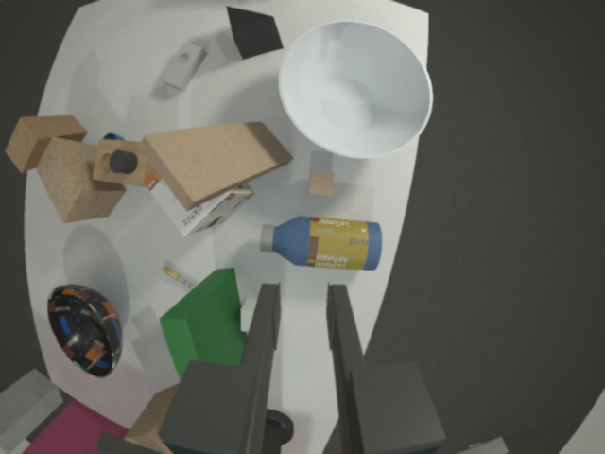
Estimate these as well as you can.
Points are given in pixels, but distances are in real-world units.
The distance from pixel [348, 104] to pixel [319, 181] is 10.4 cm.
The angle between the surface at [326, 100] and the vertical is 89°.
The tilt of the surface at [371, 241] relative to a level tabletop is 20°.
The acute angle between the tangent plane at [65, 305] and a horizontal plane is 63°.
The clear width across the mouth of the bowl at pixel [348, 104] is 15.1 cm.
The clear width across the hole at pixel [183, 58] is 1.6 cm.
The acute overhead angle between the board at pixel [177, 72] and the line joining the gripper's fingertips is 63°.
